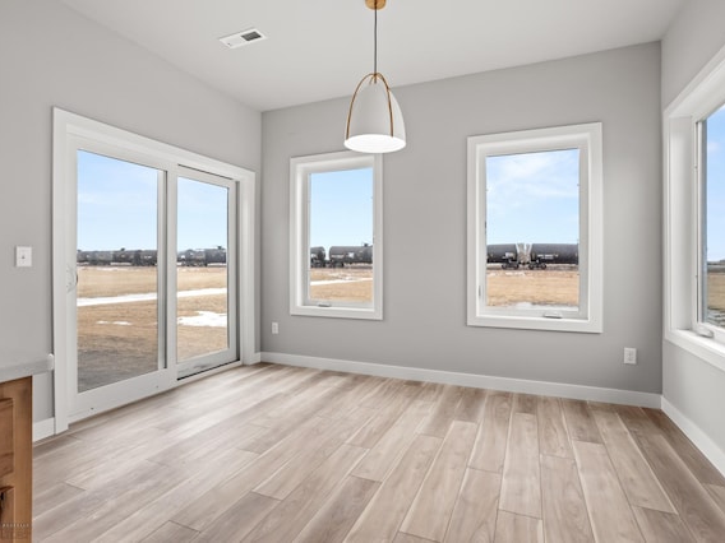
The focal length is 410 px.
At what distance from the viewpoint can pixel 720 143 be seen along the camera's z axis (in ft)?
8.26

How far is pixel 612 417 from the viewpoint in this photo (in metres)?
3.01

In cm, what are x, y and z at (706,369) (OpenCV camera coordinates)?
(205, 58, 246)

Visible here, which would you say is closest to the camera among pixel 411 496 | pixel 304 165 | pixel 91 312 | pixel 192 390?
pixel 411 496

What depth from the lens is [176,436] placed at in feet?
8.72

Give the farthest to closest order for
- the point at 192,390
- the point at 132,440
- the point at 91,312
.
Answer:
the point at 192,390 > the point at 91,312 > the point at 132,440

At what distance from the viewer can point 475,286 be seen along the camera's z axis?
3.75m

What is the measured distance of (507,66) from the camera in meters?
3.63

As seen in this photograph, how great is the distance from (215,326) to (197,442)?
186 centimetres

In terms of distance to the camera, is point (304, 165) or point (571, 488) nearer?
point (571, 488)

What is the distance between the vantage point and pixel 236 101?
4.33 m

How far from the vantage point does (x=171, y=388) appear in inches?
144

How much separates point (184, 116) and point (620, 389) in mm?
4377

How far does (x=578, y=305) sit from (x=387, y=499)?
97.3 inches

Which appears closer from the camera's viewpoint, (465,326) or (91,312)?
(91,312)

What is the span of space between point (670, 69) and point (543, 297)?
76.4 inches

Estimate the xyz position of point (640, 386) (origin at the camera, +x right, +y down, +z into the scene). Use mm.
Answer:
(2200, 915, 3267)

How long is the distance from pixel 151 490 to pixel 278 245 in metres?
2.93

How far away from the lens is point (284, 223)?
15.1 ft

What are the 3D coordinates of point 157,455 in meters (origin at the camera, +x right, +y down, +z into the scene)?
(-1.19, 1.07, 2.39)

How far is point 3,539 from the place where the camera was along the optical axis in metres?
0.87

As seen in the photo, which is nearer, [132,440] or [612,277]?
[132,440]

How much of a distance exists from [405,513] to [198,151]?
344 cm
